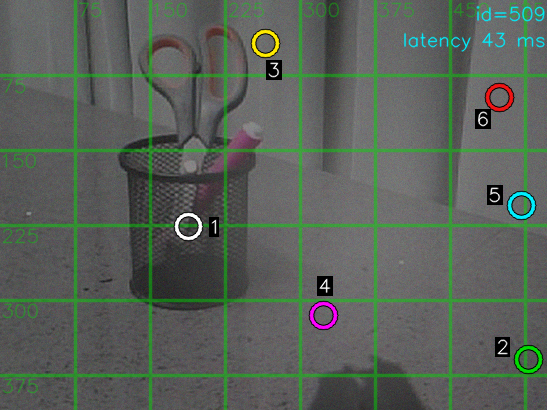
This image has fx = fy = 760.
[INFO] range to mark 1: 20.0 inches
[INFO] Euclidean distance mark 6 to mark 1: 12.2 inches
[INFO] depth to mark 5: 26.1 inches
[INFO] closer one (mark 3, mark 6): Mark 6
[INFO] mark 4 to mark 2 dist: 5.5 inches
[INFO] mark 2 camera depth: 18.4 inches
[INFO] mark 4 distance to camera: 20.4 inches
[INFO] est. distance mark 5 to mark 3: 12.1 inches
